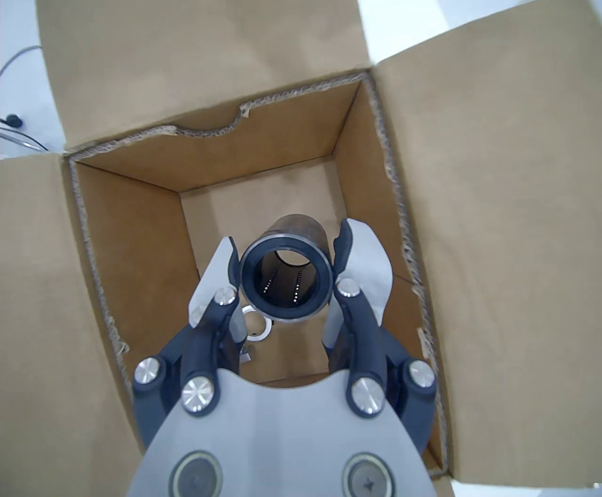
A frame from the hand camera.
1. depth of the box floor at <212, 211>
30.7 centimetres
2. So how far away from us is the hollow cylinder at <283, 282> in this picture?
13.6 centimetres
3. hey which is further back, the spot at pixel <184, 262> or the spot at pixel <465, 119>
the spot at pixel <184, 262>
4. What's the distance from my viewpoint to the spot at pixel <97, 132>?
15.4 centimetres
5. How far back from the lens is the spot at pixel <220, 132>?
17.7 centimetres
